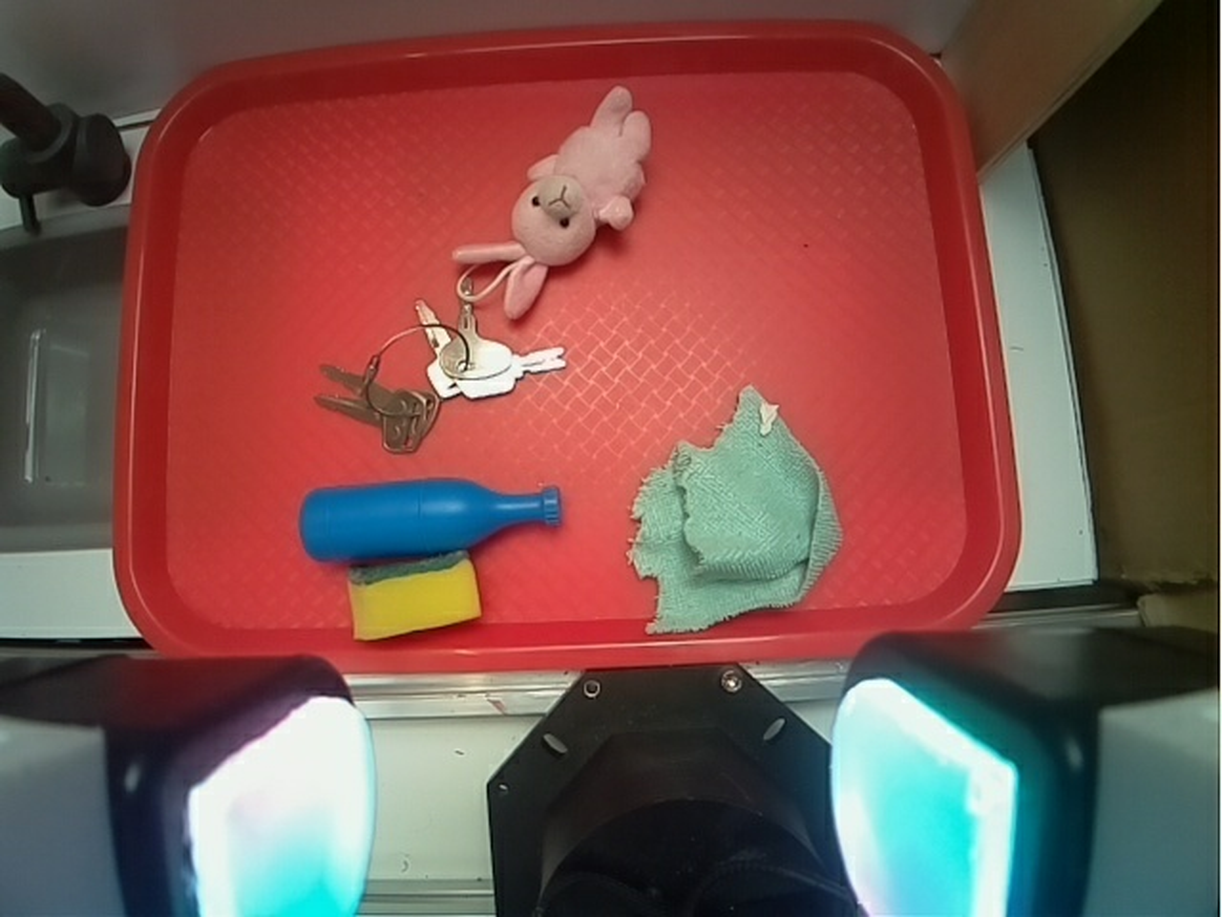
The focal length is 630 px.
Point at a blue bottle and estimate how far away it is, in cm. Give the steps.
Position in the image: (396, 520)
Opposite edges: (300, 528), (560, 507)
Span in pixels = sqrt((560 - 300)^2 + (528 - 507)^2) = 261 px
True span: about 11.8 cm
Depth = focal length * true span / span in pixels = 630 * 11.8 / 261 = 28.5 cm
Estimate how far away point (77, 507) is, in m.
0.308
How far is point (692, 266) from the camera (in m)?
0.315
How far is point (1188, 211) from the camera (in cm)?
23.2
